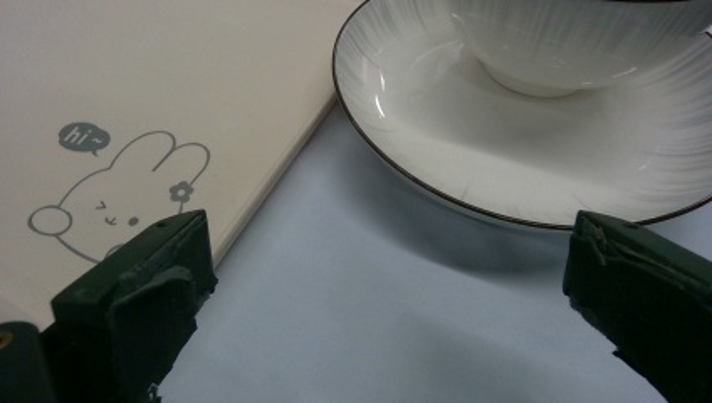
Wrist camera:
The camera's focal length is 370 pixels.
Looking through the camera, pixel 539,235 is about 6 inches away.
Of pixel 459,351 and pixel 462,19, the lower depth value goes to pixel 459,351.
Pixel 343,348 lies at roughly 5 inches from the camera.
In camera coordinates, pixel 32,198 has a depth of 7 inches.
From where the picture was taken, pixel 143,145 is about 7 inches away.
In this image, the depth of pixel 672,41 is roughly 5 inches.
